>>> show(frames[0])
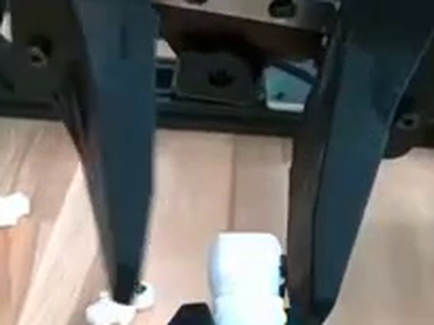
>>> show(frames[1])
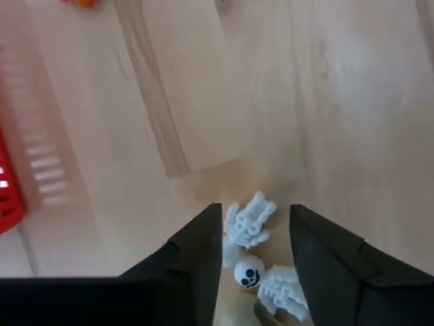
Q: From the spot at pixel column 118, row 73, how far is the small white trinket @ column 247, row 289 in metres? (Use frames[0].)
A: 0.045 meters
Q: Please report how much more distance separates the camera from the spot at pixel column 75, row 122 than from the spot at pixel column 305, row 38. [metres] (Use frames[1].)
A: 0.031 meters
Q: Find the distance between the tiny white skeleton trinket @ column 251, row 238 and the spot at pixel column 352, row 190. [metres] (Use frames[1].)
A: 0.046 meters
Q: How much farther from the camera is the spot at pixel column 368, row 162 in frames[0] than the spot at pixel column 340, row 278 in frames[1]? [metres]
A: 0.055 meters
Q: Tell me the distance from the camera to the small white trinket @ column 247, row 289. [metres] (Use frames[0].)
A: 0.103 meters
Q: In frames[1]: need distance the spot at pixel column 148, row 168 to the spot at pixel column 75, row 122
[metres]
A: 0.043 meters
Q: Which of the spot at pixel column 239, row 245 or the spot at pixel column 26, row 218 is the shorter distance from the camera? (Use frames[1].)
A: the spot at pixel column 239, row 245
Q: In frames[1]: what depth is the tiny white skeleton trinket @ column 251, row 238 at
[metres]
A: 0.123 meters
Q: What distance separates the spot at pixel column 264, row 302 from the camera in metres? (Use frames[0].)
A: 0.100 meters
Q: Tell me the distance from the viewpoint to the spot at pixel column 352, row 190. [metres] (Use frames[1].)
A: 0.117 meters
